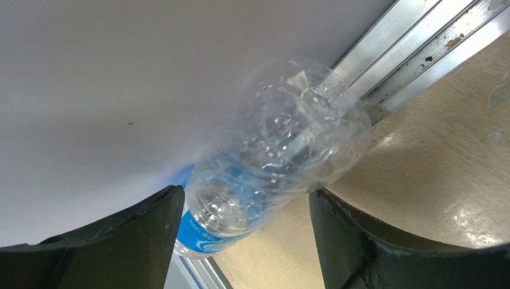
**Question:** Using pixel coordinates with the origin at the top-left corner, does the blue label near (195, 238) have a larger x value than the bottle near (294, 138)?
**Answer:** no

**Question:** Assuming identical actual sizes, which would cover more pixels: the blue label near (195, 238) or the bottle near (294, 138)?
**Answer:** the bottle

**Question:** A point further along the ray from the blue label near (195, 238) past the bottle near (294, 138) lies on which side of the bottle near (294, 138), right or left?
**Answer:** right

